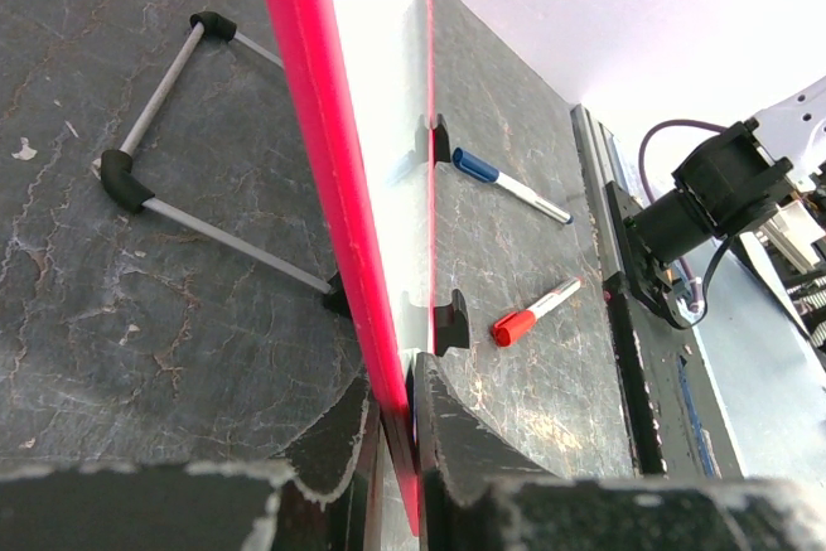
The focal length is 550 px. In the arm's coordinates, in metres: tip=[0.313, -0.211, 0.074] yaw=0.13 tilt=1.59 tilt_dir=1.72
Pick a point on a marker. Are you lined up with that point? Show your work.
Marker: pixel (472, 167)
Where the gripper would land if lowered straight down: (288, 456)
Offset right in the picture ≈ 0.110 m
Offset up in the picture ≈ 0.260 m
Picture right, in the arm's axes = (cos(yaw), sin(yaw)) = (cos(0.13), sin(0.13)) = (0.992, 0.130)
Picture up, in the arm's axes = (-sin(yaw), cos(yaw)) = (-0.130, 0.992)
Move = offset right × picture right + offset up × picture up = 0.110 × (0.992, 0.130) + 0.260 × (-0.130, 0.992) = (0.075, 0.272) m
Target = tip + move = (0.313, -0.211) + (0.075, 0.272) = (0.388, 0.061) m
Length of the move = √(0.075² + 0.272²) = 0.282 m
Lined up (within 0.02 m)? 0.282 ≥ 0.02, so no
